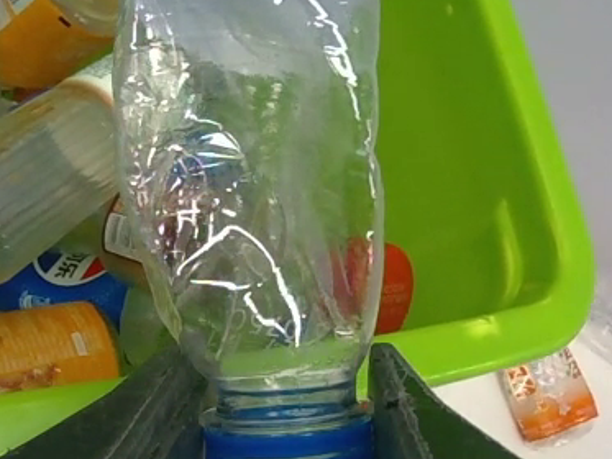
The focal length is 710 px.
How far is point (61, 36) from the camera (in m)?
0.353
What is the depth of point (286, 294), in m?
0.108
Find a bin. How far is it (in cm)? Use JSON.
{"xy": [486, 223], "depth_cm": 28.2}
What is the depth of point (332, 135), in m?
0.110
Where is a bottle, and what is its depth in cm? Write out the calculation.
Location: (245, 51)
Edge pixels: (123, 199), (381, 203)
Apparent size = sqrt((381 - 123)^2 + (203 - 199)^2) = 258 px
Physical size ≈ 4.1 cm
Depth = focal length * physical size / apparent size = 710 * 4.1 / 258 = 11.3 cm
